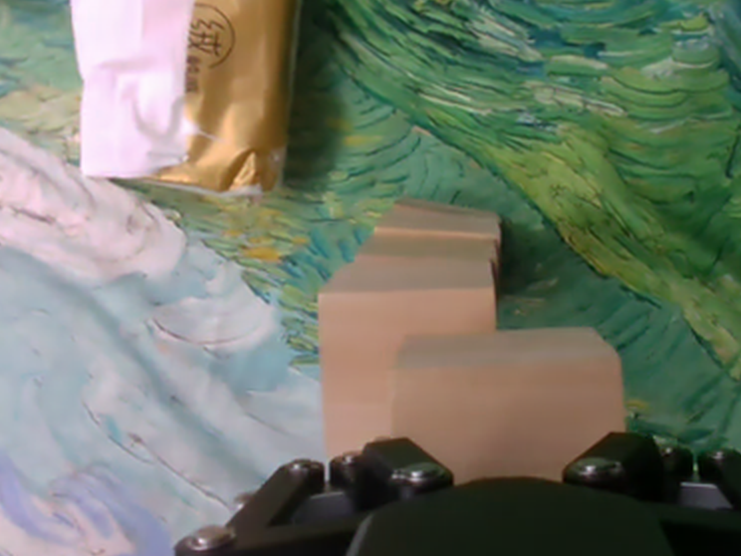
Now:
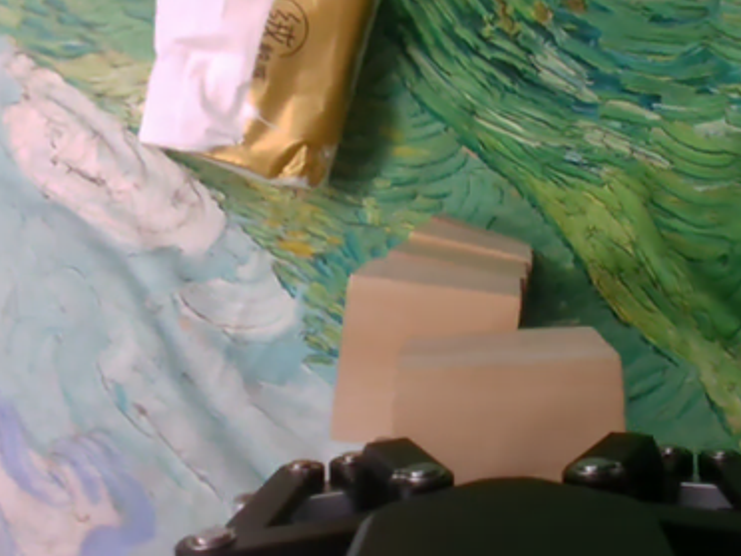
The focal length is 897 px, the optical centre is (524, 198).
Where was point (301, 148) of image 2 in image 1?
[249, 156]
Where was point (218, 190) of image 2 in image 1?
[171, 209]
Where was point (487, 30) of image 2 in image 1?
[418, 4]
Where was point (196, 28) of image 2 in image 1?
[118, 51]
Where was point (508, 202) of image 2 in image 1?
[469, 174]
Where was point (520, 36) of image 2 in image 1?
[454, 5]
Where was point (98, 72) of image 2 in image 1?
[27, 109]
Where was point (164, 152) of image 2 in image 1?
[109, 180]
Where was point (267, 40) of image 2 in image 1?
[194, 52]
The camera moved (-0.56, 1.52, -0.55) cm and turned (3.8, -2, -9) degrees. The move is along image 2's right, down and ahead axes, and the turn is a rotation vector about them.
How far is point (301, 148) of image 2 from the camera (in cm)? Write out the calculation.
In image 1: (249, 156)
Lens distortion: small
Corrected for the turn = (249, 156) rotated by (-3.8, 2, 9) degrees = (289, 176)
Shift in y = 176 − 148 = 28 px
Pixels from centre = 176 − 198 = -22 px
Depth = (focal length × move down − pixels from centre × move ahead) ÷ shift = (897 × 1.52 − (-22) × (-0.55)) ÷ 28 = (1363.44 − 12.1) ÷ 28 = 1351.34 ÷ 28 = 48.3 cm
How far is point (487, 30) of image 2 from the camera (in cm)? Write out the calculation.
In image 1: (418, 4)
Lens distortion: small
Corrected for the turn = (418, 4) rotated by (-3.8, 2, 9) degrees = (477, 54)
Shift in y = 54 − 30 = 24 px
Pixels from centre = 54 − 198 = -144 px
Depth = (focal length × move down − pixels from centre × move ahead) ÷ shift = (897 × 1.52 − (-144) × (-0.55)) ÷ 24 = (1363.44 − 79.2) ÷ 24 = 1284.24 ÷ 24 = 53.5 cm
